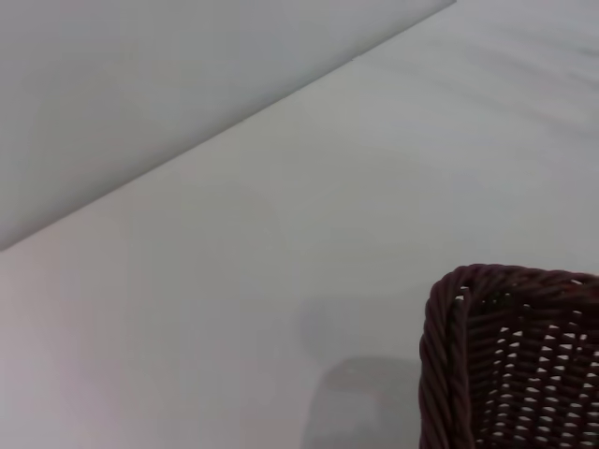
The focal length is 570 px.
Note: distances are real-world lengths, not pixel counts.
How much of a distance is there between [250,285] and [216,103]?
0.644ft

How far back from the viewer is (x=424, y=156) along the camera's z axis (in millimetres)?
484

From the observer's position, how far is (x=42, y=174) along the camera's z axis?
0.40 meters

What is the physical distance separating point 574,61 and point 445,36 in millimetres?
140

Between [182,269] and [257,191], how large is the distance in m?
0.10

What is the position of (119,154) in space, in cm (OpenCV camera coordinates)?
(-13.5, -5.6, 44.6)

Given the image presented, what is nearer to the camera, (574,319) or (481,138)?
(574,319)

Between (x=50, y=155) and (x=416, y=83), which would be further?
(x=416, y=83)

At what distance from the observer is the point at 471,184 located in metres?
0.46

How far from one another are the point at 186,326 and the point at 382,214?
16.9 cm

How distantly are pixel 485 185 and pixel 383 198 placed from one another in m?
0.09

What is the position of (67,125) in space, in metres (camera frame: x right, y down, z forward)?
(-0.155, -0.070, 0.396)

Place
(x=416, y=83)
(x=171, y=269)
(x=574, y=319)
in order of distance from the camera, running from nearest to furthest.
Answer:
(x=574, y=319) → (x=171, y=269) → (x=416, y=83)

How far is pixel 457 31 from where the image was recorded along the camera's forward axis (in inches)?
26.31

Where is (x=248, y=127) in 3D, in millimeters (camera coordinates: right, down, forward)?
(-40, -89, 509)

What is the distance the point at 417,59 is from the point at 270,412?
438 mm

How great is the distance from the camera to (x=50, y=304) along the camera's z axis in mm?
357

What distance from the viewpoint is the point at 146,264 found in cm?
38.4

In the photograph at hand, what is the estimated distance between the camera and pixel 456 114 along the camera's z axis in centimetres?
53.3

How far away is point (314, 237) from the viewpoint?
407 mm

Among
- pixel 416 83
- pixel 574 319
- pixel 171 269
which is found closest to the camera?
pixel 574 319

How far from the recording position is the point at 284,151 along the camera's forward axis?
48.2 centimetres

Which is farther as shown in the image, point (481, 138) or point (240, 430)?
point (481, 138)
